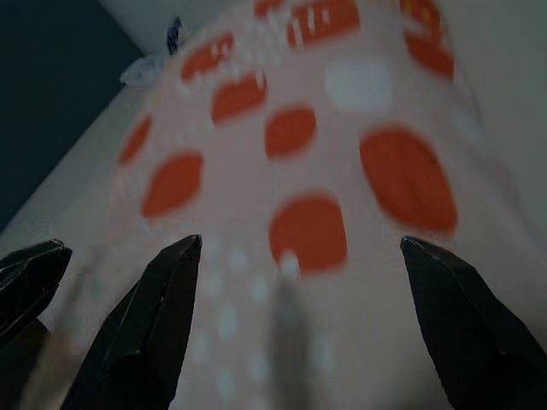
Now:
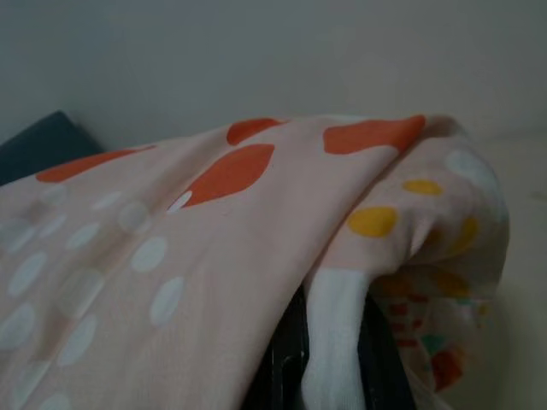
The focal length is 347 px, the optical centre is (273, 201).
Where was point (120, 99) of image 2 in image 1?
out of view
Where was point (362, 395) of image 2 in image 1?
on the gripper
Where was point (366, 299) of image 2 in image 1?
on the gripper
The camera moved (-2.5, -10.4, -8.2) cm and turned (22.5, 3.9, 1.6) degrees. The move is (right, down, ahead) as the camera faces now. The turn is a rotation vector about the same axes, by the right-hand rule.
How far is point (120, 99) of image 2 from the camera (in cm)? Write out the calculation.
Same point in image 1: out of view, so can't triangulate
Depth ≈ 86.6 cm
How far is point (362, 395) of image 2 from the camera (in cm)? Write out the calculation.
Same point in image 1: it moves with the camera, so can't triangulate
Depth ≈ 6.4 cm
